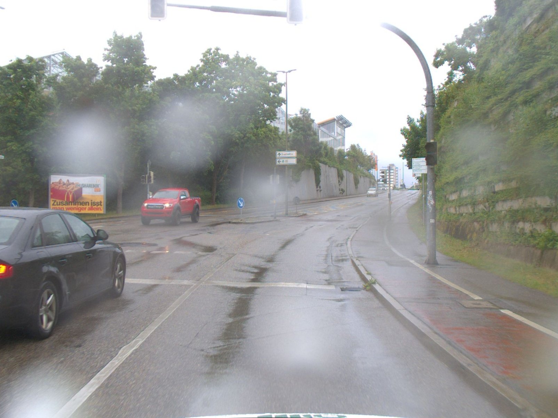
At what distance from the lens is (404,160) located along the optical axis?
221 ft

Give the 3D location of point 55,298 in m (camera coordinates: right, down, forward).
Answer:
(-2.55, 0.97, 6.39)

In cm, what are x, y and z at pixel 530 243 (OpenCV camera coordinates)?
(595, 77, 1341)

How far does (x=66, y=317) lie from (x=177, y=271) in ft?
16.7

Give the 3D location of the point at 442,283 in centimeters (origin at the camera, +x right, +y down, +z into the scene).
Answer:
(297, 130, 1031)

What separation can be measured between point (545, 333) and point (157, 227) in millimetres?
24822

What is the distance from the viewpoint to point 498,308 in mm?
7985

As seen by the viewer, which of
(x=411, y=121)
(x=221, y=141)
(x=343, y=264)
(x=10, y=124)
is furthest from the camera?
(x=411, y=121)

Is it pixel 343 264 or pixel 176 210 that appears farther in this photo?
pixel 176 210

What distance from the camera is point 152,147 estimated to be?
44.9m

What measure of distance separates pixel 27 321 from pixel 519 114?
51.3 feet

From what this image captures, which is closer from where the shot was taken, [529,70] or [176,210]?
[529,70]

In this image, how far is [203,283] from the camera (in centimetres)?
1090

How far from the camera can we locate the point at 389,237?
914 inches

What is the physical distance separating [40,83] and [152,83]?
315 inches

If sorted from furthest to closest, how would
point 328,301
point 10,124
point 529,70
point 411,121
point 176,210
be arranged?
point 411,121 > point 10,124 > point 176,210 > point 529,70 > point 328,301

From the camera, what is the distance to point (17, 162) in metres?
36.8

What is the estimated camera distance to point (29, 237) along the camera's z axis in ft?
17.8

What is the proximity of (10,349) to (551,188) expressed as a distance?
1154 cm

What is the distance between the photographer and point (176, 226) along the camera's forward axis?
30660 mm

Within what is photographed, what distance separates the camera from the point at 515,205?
1518 centimetres

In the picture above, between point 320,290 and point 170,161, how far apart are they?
37.4 meters
